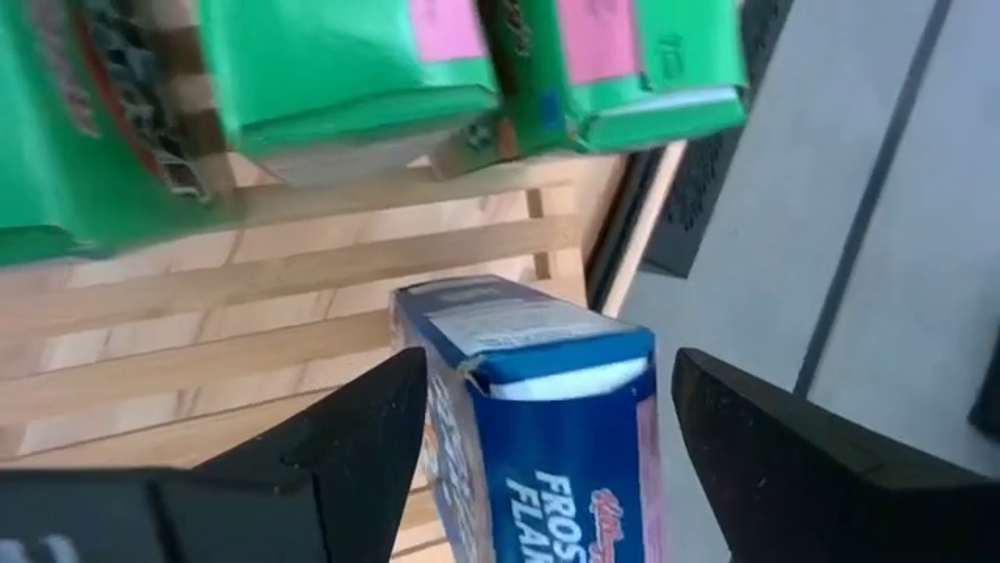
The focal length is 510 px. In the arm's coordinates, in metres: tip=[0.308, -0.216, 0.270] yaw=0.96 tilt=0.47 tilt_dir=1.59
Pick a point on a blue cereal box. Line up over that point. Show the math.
Blue cereal box: pixel (539, 413)
Spot straight below the gripper: (552, 369)
Offset right in the picture ≈ -0.012 m
Offset up in the picture ≈ -0.002 m
Picture right, in the arm's axes = (cos(yaw), sin(yaw)) = (cos(0.96), sin(0.96)) = (0.574, 0.819)
Picture up, in the arm's axes = (-sin(yaw), cos(yaw)) = (-0.819, 0.574)
Move = offset right × picture right + offset up × picture up = -0.012 × (0.574, 0.819) + (-0.002) × (-0.819, 0.574) = (-0.005, -0.011) m
Goal = tip + move = (0.308, -0.216) + (-0.005, -0.011) = (0.303, -0.227) m
Distance to move = √((-0.005)² + (-0.011)²) = 0.012 m
Lined up before the move (within 0.02 m)? 0.012 < 0.02, so yes
